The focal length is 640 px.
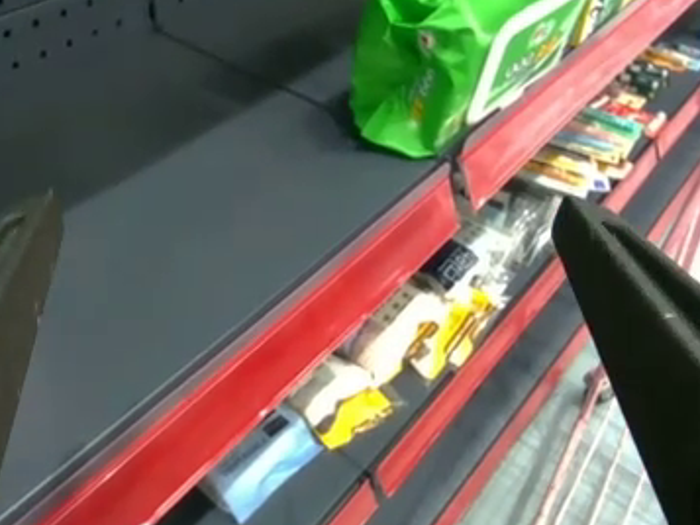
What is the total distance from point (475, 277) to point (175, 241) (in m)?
0.56

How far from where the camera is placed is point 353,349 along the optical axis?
779 millimetres

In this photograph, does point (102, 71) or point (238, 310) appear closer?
point (238, 310)

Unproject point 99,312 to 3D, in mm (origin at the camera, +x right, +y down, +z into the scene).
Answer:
(-128, 26, 314)

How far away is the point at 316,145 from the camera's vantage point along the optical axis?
43.2 cm

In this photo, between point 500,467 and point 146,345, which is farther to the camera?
point 500,467

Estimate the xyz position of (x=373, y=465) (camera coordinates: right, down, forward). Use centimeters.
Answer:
(2.2, 22.4, 72.8)

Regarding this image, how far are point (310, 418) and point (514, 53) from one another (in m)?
0.45

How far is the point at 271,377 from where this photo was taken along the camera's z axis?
329 mm

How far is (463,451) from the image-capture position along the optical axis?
1151mm

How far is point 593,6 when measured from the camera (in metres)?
0.54

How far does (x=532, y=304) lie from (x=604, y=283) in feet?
2.74

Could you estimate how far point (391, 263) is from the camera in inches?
15.53

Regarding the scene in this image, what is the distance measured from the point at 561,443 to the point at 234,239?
1115 mm

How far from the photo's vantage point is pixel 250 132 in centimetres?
44.0

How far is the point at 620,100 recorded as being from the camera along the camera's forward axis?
1.26 m

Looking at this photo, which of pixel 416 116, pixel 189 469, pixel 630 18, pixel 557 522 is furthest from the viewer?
pixel 557 522

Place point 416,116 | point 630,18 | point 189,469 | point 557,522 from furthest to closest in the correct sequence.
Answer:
1. point 557,522
2. point 630,18
3. point 416,116
4. point 189,469

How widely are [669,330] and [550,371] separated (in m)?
1.26

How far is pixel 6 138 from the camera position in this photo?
41.5 cm

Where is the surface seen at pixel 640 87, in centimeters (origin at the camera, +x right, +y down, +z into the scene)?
(55.2, -34.1, 132.1)

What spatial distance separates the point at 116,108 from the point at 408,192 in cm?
22.3
